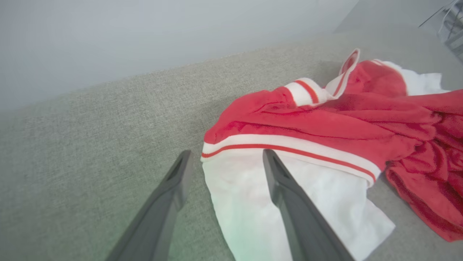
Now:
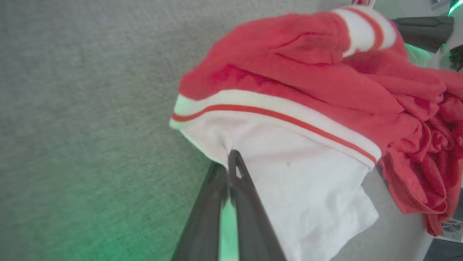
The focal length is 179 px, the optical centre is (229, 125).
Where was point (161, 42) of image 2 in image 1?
[197, 110]
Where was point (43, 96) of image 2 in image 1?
[134, 144]
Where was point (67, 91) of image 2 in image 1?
[146, 141]
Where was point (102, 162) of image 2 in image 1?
[162, 181]
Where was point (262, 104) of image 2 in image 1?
[264, 141]
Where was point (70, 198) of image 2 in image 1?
[142, 203]
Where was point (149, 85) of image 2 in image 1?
[190, 135]
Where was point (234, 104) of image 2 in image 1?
[244, 142]
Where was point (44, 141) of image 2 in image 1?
[132, 168]
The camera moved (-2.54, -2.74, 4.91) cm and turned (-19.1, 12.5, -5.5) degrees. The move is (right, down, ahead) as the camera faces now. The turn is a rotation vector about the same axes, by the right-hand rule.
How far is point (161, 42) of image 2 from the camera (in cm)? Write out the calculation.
In image 1: (197, 110)
Lens distortion: small
Corrected for the turn = (197, 110) rotated by (19.1, -12.5, 5.5) degrees = (154, 36)
Disparity in x = 154 - 161 = -7 px, too small to triangulate
Estimated depth: about 10.8 cm
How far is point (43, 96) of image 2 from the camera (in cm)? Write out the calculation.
In image 1: (134, 144)
Lens distortion: too large to triangulate
Estimated depth: about 8.1 cm
